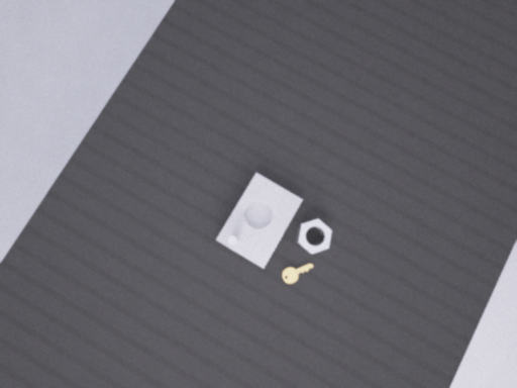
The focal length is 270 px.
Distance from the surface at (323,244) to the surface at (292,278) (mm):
61
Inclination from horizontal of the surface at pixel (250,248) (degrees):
0
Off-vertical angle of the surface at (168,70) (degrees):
90
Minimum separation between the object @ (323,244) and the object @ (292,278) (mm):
14
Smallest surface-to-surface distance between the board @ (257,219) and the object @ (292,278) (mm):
25
